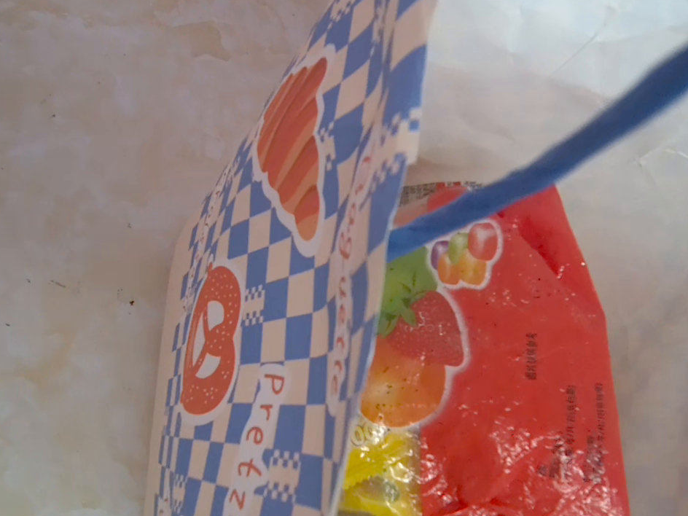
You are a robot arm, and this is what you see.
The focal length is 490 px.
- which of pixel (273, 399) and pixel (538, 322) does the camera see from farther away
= pixel (538, 322)
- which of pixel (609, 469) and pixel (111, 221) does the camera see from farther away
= pixel (111, 221)
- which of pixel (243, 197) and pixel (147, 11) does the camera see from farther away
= pixel (147, 11)
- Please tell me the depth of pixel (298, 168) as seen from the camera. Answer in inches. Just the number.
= 4.8
